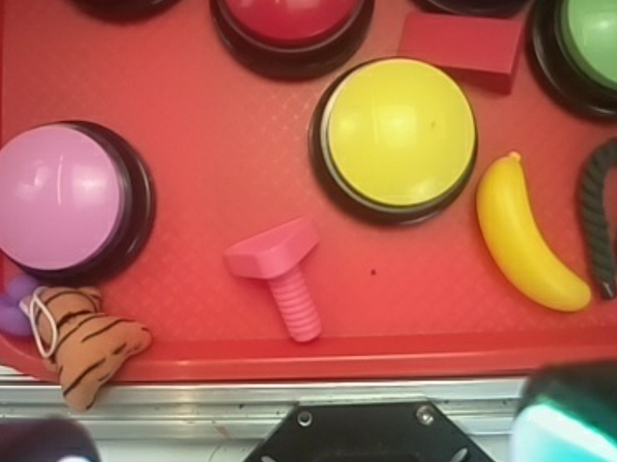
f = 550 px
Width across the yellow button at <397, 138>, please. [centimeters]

That'd be about 7.9 centimeters.

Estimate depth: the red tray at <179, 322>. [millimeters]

It's about 291 millimeters away.

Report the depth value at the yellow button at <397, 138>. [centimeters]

Estimated at 25.9 centimeters.

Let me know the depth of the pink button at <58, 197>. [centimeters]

Depth: 25.5 centimeters.

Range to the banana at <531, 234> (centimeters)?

Somewhere near 27.9 centimeters.

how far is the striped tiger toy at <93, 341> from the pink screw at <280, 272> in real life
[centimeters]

Best guess: 9.7 centimeters.

